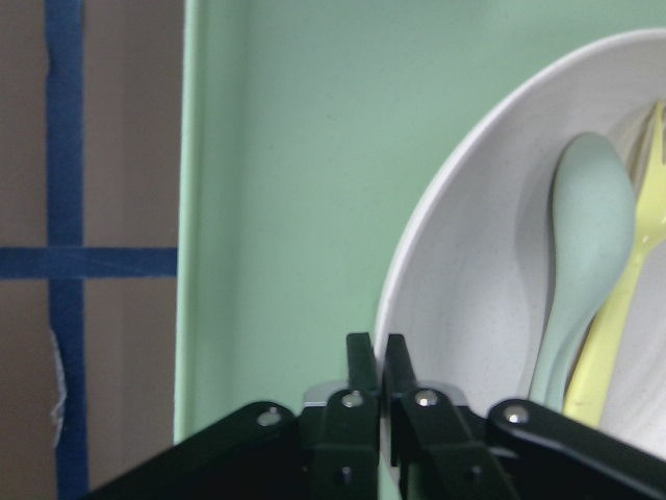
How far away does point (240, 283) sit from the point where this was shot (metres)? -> 0.184 metres.
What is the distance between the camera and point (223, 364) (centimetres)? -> 18.7 centimetres.
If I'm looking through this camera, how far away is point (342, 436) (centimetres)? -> 9.7 centimetres.
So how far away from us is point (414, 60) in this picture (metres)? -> 0.188 metres.
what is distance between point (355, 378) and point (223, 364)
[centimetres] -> 8.0 centimetres.
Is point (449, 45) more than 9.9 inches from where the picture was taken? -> Nope.
